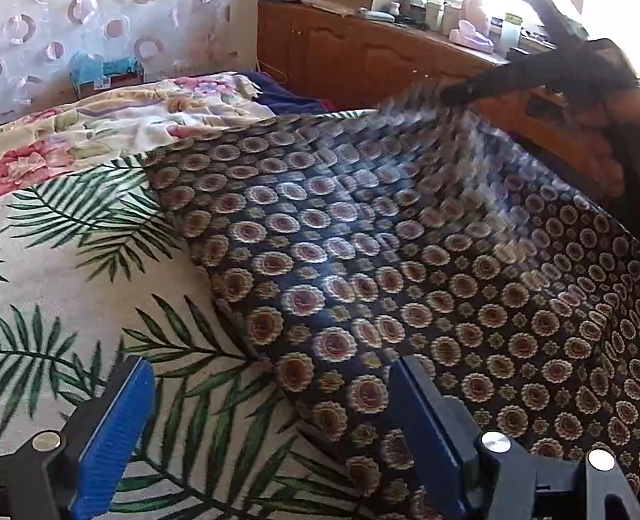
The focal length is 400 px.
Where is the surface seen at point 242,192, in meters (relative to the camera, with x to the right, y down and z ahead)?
(-0.042, -0.037, 0.216)

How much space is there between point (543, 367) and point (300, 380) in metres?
0.120

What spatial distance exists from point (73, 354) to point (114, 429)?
0.098 meters

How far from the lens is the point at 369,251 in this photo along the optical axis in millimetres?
208

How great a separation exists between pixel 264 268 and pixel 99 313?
0.084 meters

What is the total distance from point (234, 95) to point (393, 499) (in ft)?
3.878

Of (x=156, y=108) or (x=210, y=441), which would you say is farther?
(x=156, y=108)

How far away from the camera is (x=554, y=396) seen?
6.16 inches

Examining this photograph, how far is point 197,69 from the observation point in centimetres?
173.7

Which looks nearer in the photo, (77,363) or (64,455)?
(64,455)

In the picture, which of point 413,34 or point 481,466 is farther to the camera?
point 413,34

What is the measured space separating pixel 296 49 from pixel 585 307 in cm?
183.9

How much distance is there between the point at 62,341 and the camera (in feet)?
0.506

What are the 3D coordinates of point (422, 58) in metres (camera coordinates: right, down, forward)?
(0.385, -0.714, 1.262)

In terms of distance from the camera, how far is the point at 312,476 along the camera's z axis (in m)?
0.133

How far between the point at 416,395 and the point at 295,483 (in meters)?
0.069

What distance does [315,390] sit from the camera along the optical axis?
14.5 cm

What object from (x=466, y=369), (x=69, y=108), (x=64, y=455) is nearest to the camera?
(x=64, y=455)

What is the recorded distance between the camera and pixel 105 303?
175 mm

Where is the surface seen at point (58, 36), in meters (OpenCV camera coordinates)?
(-1.091, -0.985, 1.232)

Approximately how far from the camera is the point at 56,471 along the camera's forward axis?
2.28 inches

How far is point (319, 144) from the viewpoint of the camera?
266 millimetres

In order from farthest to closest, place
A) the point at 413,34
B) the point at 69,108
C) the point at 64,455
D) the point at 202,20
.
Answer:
1. the point at 202,20
2. the point at 413,34
3. the point at 69,108
4. the point at 64,455
